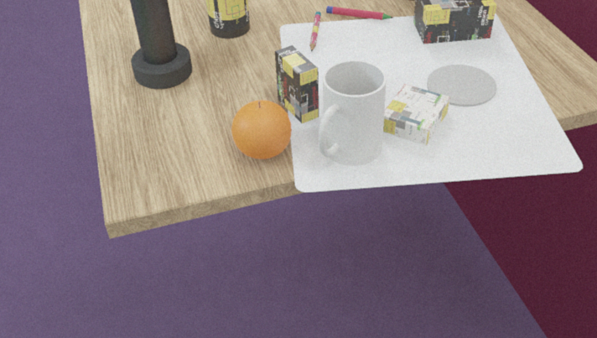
Find the distance between the mug @ x=352, y=112 and the camera. Measure in centimetres. roughly 83.2 centimeters
camera distance: the point at x=279, y=122 less than the marker @ x=357, y=13? (Y/N) Y
Is the coaster @ x=463, y=85 more than 200 centimeters from where the picture was taken? (Y/N) N
What distance is there between the mug @ x=352, y=112 and the coaster @ x=463, y=85 in centimetres? roughly 26.3 centimeters
From the camera, how far is the box @ x=297, y=84 in centimetres? roughly 92.3 centimeters
What depth does the camera see the point at x=593, y=75 at in centimetres? roughly 102.7 centimeters
Along the viewing direction, how far away is the point at x=132, y=247 in centimetres? roughly 202.4 centimeters
